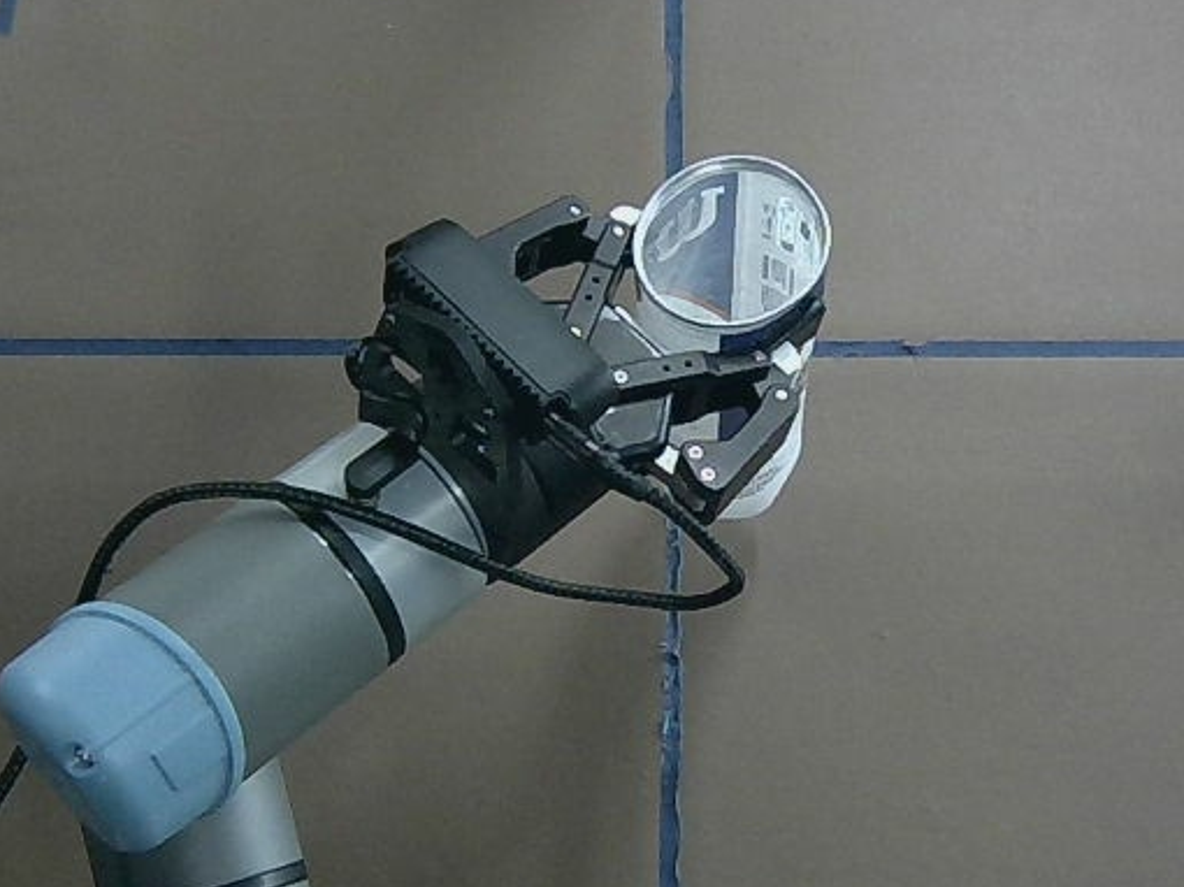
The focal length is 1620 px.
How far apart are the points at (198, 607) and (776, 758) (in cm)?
37.8
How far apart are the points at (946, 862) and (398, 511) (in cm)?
37.9
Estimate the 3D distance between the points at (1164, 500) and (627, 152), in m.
0.363
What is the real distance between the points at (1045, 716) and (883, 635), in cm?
9.2
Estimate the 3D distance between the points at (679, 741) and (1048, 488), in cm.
24.0
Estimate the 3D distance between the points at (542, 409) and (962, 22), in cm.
58.2
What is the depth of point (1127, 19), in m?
0.978
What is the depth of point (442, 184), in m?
0.933
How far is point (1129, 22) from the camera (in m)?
0.978
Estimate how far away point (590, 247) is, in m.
0.643
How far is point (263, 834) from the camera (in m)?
0.602
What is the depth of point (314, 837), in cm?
80.0
